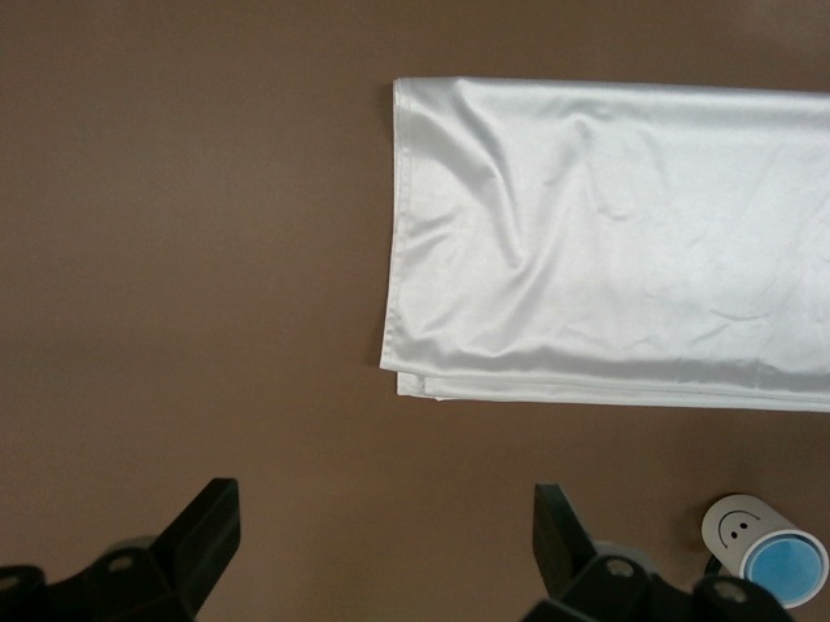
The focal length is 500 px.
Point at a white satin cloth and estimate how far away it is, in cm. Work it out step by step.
Position in the image: (606, 242)
Edges: (604, 403), (615, 85)
Span in the image = sqrt((615 - 604)^2 + (403 - 85)^2) = 318 px
Real span: about 35.2 cm
Distance from the camera = focal length * real span / span in the image = 500 * 35.2 / 318 = 55.3 cm
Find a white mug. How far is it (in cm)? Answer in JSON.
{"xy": [750, 538], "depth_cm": 54.0}
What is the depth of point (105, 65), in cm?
52.8
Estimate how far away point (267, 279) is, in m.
0.567
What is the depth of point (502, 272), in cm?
56.3
